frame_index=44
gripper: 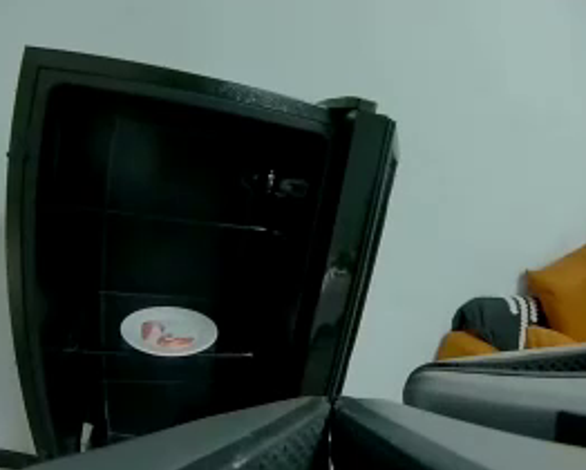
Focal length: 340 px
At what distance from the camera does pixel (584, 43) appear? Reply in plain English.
From the viewpoint of this photo, pixel (584, 43) is 96.7cm away.

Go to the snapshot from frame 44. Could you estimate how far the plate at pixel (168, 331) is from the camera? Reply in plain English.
The camera sees the plate at pixel (168, 331) at a depth of 55.4cm.

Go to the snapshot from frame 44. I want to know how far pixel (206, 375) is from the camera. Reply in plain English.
The estimated depth of pixel (206, 375) from the camera is 80.0cm.

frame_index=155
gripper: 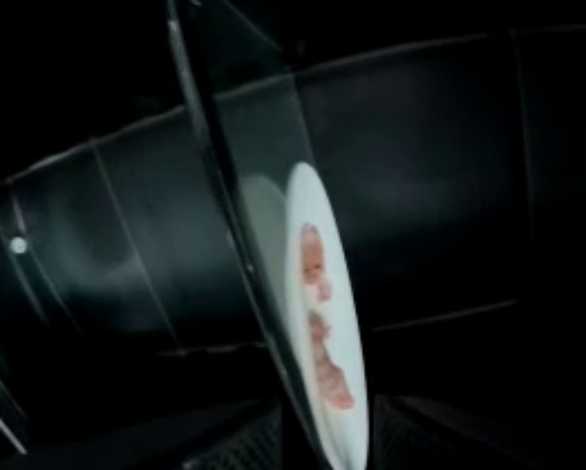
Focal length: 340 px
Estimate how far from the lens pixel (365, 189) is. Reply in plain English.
The distance between the camera and pixel (365, 189) comes out to 31.7cm.

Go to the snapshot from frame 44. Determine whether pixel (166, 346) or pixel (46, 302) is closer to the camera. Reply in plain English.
Looking at pixel (166, 346) and pixel (46, 302), what sits nearer the lens is pixel (46, 302).

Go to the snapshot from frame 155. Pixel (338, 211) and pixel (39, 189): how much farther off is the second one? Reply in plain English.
With pixel (338, 211) set to zero depth, pixel (39, 189) sits at 5.4cm.

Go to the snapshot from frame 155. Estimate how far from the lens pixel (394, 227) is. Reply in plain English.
From the look of it, pixel (394, 227) is 32.5cm from the camera.

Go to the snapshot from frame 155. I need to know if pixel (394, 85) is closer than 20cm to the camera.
no

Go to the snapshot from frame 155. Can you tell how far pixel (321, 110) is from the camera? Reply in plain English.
The distance from the camera to pixel (321, 110) is 29.9cm.

